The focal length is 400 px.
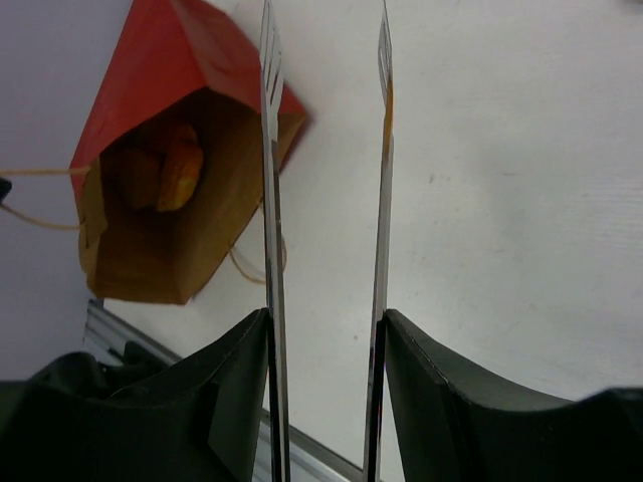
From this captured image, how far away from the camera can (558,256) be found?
10.62 inches

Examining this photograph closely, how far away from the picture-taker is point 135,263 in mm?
517

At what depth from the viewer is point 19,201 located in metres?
0.669

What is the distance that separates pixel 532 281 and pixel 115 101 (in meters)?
0.397

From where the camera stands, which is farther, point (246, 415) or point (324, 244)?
point (324, 244)

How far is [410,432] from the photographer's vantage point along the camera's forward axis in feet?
0.333

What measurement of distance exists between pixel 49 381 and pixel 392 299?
17.42 inches

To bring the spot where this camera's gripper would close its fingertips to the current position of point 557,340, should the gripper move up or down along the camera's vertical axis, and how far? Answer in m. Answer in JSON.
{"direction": "down", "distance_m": 0.046}

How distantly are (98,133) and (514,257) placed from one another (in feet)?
1.261

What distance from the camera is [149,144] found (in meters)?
0.566

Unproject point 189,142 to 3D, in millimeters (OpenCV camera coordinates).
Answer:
(-189, -142, 529)

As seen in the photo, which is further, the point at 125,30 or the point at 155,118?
the point at 155,118

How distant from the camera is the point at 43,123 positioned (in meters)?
0.676

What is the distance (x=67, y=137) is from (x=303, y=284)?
58.2cm

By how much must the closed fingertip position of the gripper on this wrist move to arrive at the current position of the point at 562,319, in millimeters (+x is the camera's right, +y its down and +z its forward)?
(159, 31, 116)

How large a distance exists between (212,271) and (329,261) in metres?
0.196

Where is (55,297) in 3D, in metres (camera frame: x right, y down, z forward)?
(-0.514, 0.095, 0.733)

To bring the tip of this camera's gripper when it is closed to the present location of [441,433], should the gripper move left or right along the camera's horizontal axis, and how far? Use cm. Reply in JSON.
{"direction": "right", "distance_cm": 2.3}

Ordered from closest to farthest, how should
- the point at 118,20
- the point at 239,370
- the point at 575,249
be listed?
the point at 239,370 < the point at 575,249 < the point at 118,20

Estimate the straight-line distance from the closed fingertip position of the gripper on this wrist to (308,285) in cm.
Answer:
26.8

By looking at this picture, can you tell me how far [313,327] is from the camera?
40.8cm

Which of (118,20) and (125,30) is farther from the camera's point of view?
(118,20)

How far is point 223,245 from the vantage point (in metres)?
0.510

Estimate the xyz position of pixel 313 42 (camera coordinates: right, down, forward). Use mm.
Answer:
(-17, -227, 435)

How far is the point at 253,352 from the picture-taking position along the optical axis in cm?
11.1

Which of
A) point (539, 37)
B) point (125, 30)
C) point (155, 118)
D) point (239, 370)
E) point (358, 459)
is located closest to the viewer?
point (239, 370)

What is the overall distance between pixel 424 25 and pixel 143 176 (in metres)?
0.405
